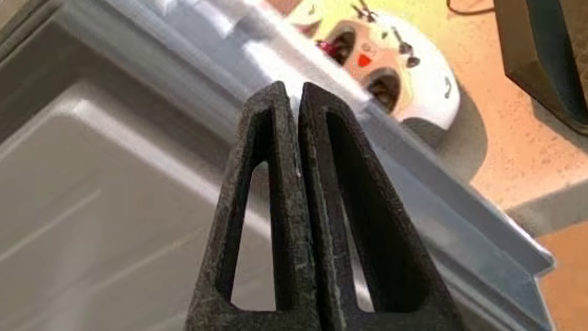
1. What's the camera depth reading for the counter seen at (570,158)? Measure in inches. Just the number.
18.2
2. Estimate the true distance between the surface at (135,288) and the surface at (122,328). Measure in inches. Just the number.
2.1
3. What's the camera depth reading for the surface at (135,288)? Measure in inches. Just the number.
15.8
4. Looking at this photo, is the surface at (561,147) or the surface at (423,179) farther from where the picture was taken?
surface at (561,147)
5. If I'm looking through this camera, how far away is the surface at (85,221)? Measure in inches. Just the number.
13.7
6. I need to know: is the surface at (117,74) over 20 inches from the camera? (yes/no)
No
